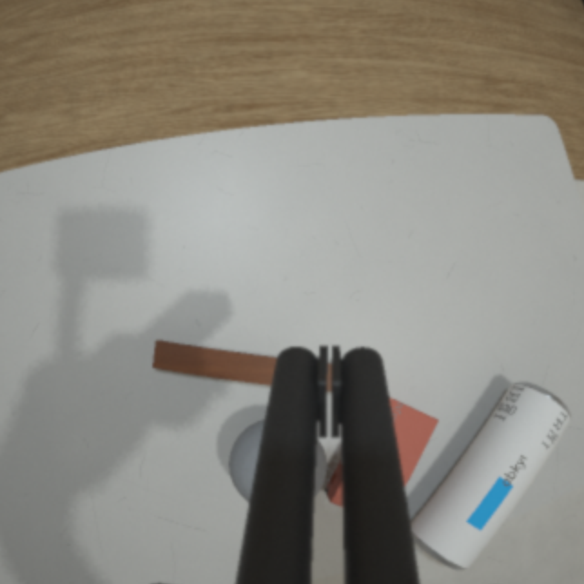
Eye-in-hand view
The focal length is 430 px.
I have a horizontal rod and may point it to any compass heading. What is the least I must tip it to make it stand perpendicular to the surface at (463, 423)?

90 deg

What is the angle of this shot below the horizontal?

82 deg

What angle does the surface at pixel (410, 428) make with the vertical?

90 deg

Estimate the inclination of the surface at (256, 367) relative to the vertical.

90 deg

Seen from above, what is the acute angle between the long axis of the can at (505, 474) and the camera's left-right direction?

50 deg

